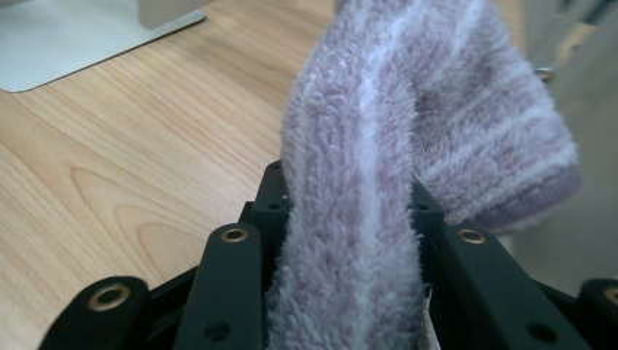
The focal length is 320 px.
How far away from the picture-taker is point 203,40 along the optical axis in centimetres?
22.2

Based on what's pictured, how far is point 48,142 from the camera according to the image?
0.497 ft

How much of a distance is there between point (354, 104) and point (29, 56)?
0.689ft

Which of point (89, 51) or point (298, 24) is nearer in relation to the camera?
point (89, 51)

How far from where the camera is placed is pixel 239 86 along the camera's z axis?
19.8 cm

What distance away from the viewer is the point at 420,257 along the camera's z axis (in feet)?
0.252

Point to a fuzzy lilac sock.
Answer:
(408,146)

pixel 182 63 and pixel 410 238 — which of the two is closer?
pixel 410 238

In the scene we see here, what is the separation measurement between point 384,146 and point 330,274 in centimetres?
3.4

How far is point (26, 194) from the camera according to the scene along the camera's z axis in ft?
0.439

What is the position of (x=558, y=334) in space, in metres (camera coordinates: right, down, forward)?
(0.037, 0.024, 0.047)

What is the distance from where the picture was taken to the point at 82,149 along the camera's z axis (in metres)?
0.152

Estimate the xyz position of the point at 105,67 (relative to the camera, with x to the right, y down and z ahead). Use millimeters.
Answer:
(-122, -64, 189)

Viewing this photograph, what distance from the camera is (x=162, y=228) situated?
0.442ft

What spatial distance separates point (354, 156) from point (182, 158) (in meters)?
0.111

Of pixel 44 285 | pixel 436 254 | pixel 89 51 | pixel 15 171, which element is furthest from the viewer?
pixel 89 51

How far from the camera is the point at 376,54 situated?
88 mm

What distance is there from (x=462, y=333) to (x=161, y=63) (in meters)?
0.212
